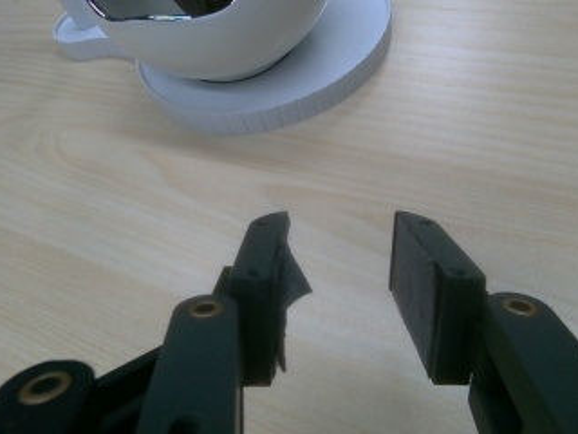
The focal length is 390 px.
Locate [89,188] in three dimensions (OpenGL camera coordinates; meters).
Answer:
(-0.113, 0.016, -0.227)

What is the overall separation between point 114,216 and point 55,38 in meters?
0.175

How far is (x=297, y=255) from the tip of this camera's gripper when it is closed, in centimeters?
6.6

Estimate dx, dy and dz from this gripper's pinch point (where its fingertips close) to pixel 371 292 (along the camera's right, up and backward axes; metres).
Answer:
(0.021, -0.024, -0.049)

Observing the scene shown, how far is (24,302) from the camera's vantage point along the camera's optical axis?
196 millimetres

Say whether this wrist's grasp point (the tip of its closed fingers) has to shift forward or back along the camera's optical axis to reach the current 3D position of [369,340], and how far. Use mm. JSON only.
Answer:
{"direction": "forward", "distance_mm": 39}

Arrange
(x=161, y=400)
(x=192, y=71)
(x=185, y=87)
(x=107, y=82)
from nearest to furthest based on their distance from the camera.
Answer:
(x=161, y=400)
(x=192, y=71)
(x=185, y=87)
(x=107, y=82)

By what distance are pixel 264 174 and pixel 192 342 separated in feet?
0.489

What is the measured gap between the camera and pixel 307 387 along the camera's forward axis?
0.484 feet

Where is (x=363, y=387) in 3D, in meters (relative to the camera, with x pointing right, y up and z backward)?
(0.028, -0.063, -0.143)

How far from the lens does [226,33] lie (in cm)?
17.6

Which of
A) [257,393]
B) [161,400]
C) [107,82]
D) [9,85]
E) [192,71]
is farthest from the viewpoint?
[9,85]

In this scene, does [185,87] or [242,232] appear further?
[185,87]

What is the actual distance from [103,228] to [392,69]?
0.597 feet

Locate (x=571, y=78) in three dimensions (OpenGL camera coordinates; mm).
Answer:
(144, 71, -193)

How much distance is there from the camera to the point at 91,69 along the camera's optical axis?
0.290 m

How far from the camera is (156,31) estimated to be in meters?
0.176

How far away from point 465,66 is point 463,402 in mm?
172

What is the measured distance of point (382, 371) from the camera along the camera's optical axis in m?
0.145

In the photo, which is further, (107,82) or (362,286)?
(107,82)

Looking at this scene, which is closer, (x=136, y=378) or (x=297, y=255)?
(x=136, y=378)

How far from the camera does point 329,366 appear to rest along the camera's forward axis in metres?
0.150

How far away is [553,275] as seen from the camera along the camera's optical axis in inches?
5.81

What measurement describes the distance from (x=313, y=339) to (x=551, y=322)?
4.07 inches

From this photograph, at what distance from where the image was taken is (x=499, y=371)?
0.204ft

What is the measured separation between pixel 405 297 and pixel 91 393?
68mm

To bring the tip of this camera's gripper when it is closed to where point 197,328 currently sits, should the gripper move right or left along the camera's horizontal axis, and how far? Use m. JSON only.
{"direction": "left", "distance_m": 0.028}
